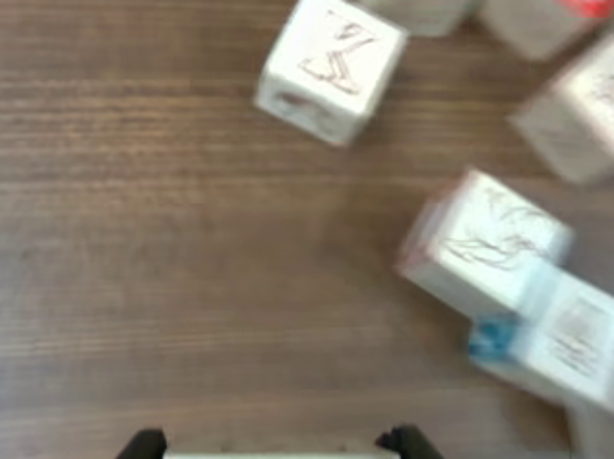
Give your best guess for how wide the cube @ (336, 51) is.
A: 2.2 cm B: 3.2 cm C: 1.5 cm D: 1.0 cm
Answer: B: 3.2 cm
